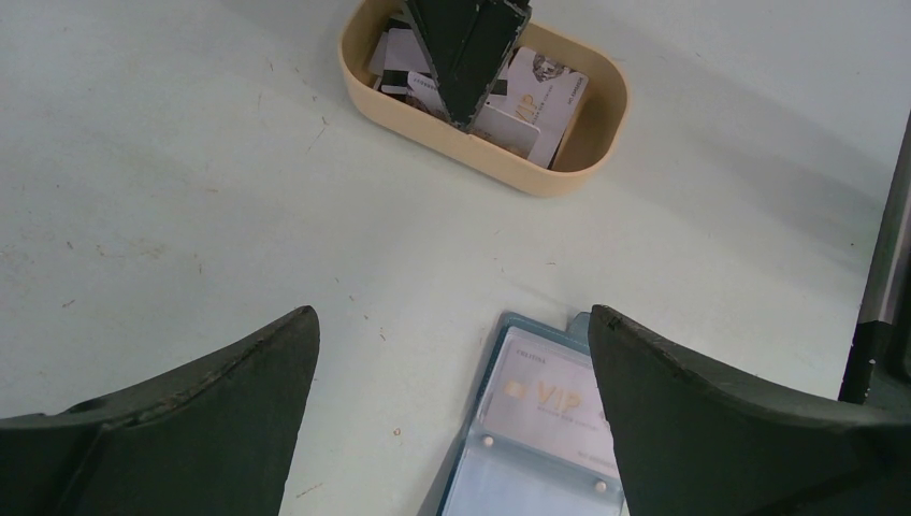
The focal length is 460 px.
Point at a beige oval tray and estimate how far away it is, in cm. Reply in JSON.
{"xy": [583, 153], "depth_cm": 31.3}
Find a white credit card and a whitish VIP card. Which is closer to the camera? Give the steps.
White credit card: at (545, 86), depth ≈ 31.7 cm
Whitish VIP card: at (541, 411), depth ≈ 27.1 cm
Comparison: 27.1 < 31.7
Closer to the camera: whitish VIP card
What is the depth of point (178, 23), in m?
0.34
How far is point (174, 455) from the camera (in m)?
0.07
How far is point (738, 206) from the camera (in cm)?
33.5
